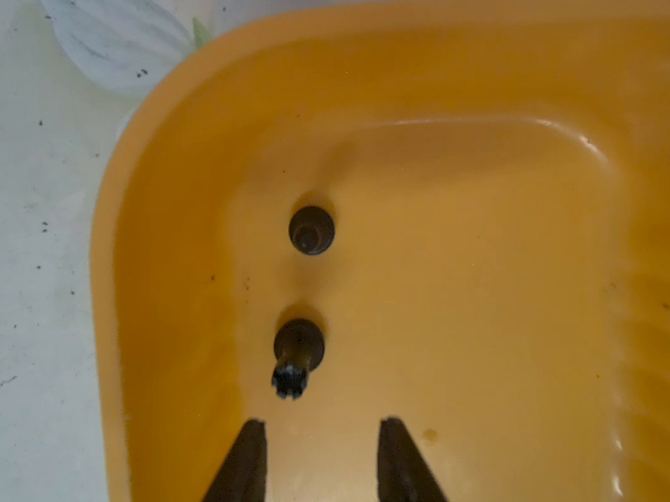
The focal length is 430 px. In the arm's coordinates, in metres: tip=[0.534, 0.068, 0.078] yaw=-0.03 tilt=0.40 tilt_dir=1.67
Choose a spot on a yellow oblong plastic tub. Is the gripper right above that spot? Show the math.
Yellow oblong plastic tub: pixel (602, 284)
Where the gripper would land: (325, 342)
Offset right in the picture ≈ 0.096 m
Offset up in the picture ≈ 0.019 m
Picture right, in the arm's axes = (cos(yaw), sin(yaw)) = (cos(-0.03), sin(-0.03)) = (1.000, -0.030)
Picture up, in the arm's axes = (-sin(yaw), cos(yaw)) = (0.030, 1.000)
Move = offset right × picture right + offset up × picture up = 0.096 × (1.000, -0.030) + 0.019 × (0.030, 1.000) = (0.097, 0.016) m
Target = tip + move = (0.534, 0.068) + (0.097, 0.016) = (0.631, 0.084) m
Length of the move = √(0.097² + 0.016²) = 0.098 m
Lined up (within 0.02 m)? 0.098 ≥ 0.02, so no
